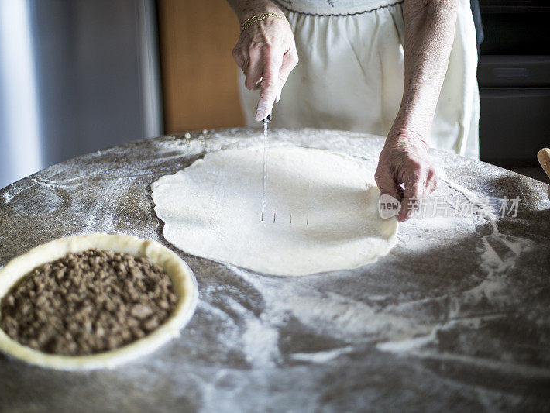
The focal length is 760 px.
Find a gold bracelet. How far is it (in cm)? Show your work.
Pixel: (260, 18)
Edges: (240, 26), (283, 15)
Apparent span = sqrt((283 - 240)**2 + (26 - 15)**2) = 44 px
True span ~ 6.3 cm
Distance = focal length * true span / apparent span = 760 * 6.3 / 44 = 108.8 cm
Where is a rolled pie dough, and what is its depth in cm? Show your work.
Pixel: (293, 210)
Edges: (154, 201), (396, 221)
Apparent span = sqrt((396 - 154)**2 + (221 - 201)**2) = 243 px
True span ~ 30.5 cm
Distance = focal length * true span / apparent span = 760 * 30.5 / 243 = 95.4 cm
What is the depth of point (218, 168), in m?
1.075
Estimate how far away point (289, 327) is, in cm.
75.5
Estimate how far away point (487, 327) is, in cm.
74.5
